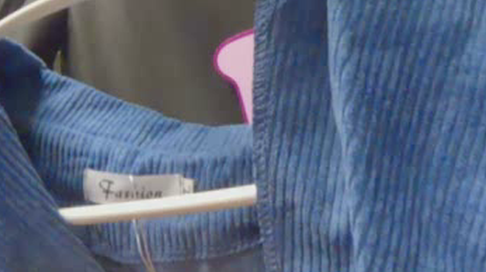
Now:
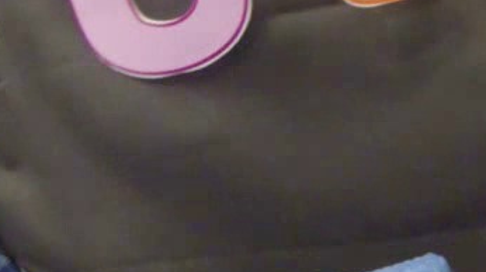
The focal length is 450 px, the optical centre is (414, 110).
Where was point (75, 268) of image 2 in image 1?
out of view
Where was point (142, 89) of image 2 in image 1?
hidden
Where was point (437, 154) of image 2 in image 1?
out of view
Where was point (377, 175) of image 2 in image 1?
out of view
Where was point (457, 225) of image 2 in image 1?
out of view
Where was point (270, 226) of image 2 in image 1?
out of view
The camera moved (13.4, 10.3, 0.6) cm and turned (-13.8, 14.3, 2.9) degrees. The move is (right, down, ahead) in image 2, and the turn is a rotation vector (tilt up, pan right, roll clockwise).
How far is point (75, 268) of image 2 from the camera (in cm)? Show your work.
In image 1: out of view, so can't triangulate
Depth by eye ≈ 52.6 cm
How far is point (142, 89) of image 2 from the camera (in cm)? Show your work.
In image 1: hidden, so can't triangulate
Depth by eye ≈ 48.0 cm
